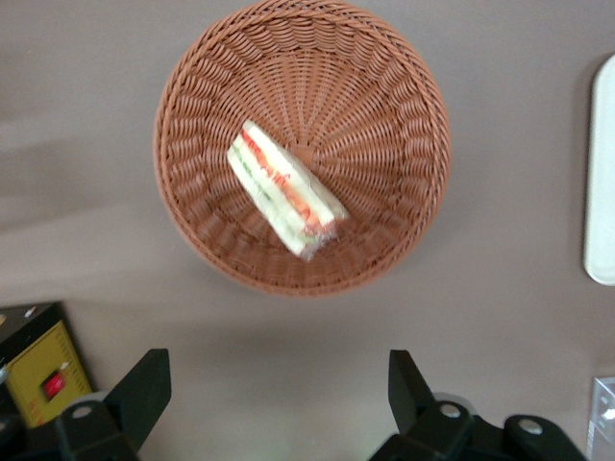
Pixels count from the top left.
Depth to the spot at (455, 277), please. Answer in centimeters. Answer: It's roughly 46.3 centimeters from the lens.
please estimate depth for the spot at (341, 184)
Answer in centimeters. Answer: 41.0 centimeters.
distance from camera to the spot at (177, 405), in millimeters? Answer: I'd estimate 542 millimeters.
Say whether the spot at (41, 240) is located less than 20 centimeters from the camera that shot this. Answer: no
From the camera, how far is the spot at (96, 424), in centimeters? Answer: Depth: 9.9 centimeters.
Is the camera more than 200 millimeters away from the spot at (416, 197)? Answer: yes
